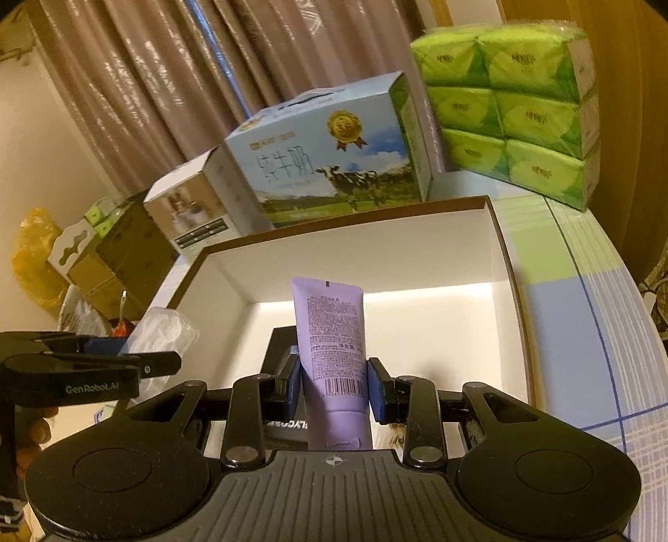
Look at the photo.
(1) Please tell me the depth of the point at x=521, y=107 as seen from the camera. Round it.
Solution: 31 centimetres.
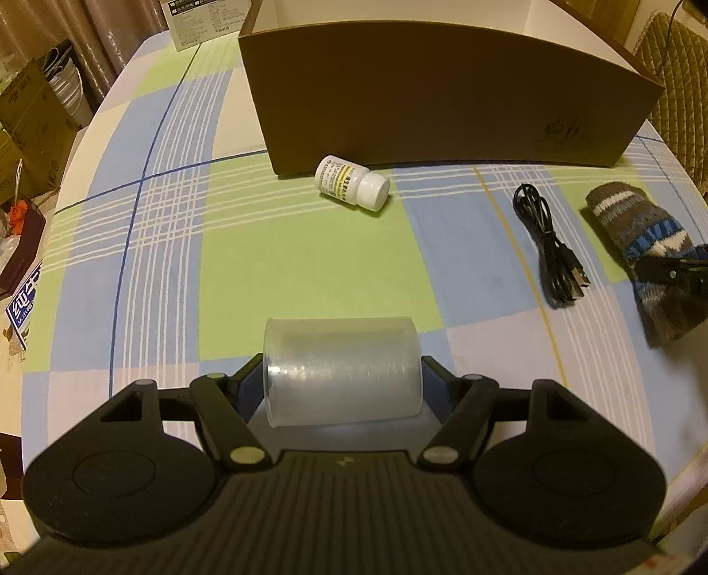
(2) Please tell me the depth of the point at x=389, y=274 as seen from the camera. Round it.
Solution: 20 centimetres.
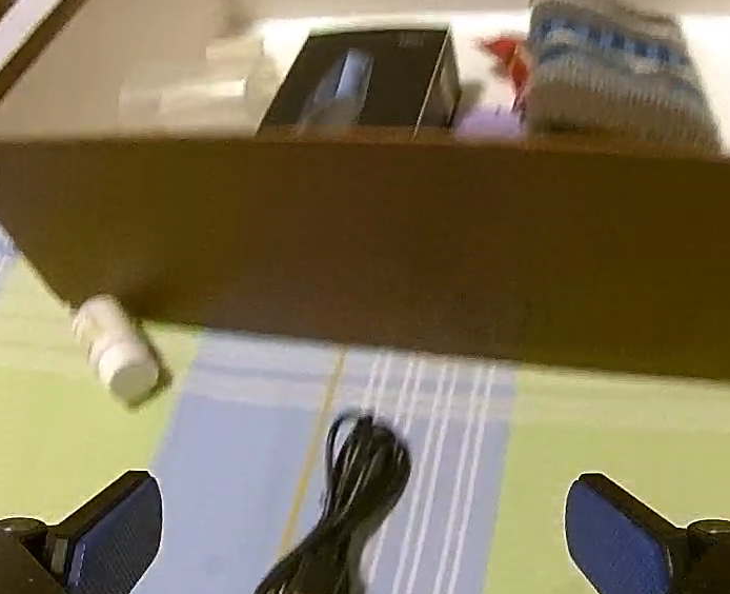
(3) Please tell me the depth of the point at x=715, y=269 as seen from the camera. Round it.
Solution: 23 centimetres.
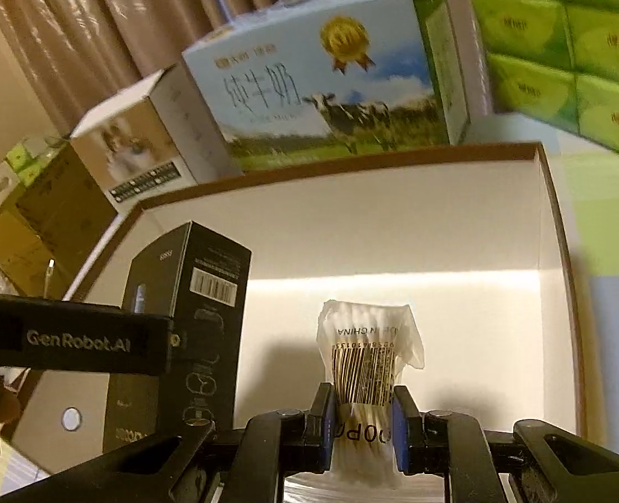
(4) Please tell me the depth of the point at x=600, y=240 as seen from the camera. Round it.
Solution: 28 centimetres.
